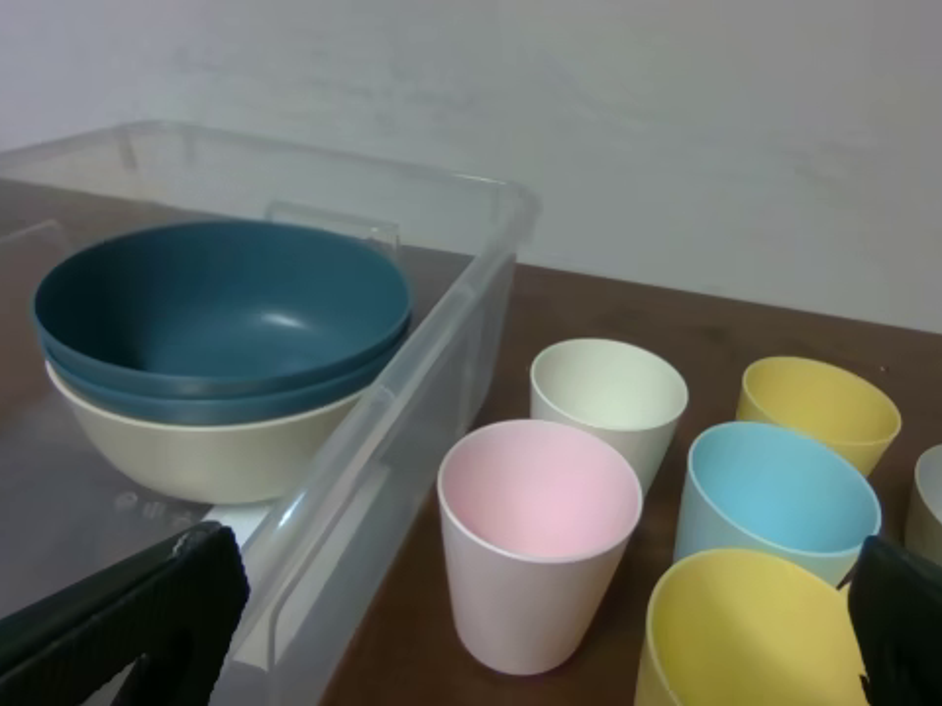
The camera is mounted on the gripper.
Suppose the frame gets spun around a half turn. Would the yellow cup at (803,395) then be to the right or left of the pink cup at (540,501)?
Left.
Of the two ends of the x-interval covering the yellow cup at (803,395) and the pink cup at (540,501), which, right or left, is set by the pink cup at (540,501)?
Left.
